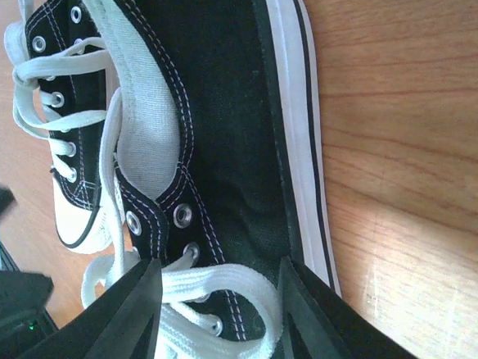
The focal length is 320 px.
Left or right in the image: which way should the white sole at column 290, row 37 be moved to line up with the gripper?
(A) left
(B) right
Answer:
(A) left
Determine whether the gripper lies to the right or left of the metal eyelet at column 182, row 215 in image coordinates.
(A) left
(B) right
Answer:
(B) right
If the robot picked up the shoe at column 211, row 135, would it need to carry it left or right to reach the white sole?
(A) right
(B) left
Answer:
(A) right
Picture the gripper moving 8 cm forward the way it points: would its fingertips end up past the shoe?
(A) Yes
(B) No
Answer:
(A) Yes
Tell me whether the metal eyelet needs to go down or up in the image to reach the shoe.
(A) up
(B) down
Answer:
(A) up
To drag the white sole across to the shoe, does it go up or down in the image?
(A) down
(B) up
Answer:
(A) down
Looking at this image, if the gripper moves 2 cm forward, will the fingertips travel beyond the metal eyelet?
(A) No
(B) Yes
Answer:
(A) No
